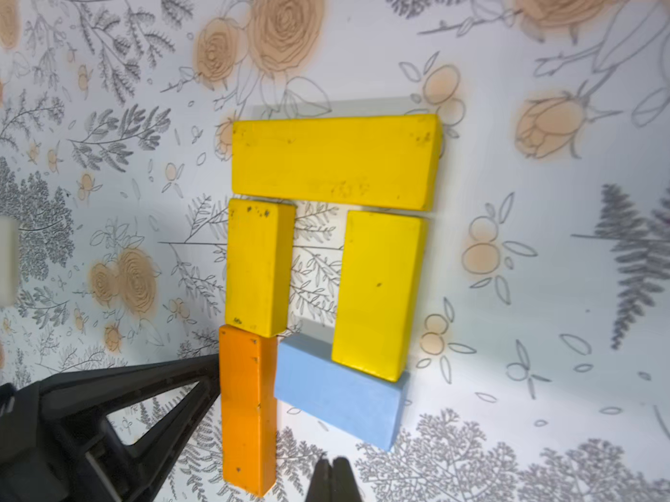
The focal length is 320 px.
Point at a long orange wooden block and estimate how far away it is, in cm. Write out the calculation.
Position in the image: (247, 409)
Edge pixels: (248, 332), (248, 492)
Size in pixels = 492 - 332 = 160 px
Actual size ~ 8.7 cm
Depth = focal length * actual size / size in pixels = 320 * 8.7 / 160 = 17.4 cm
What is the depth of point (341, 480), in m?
0.082
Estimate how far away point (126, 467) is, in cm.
14.4
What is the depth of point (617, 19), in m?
0.096
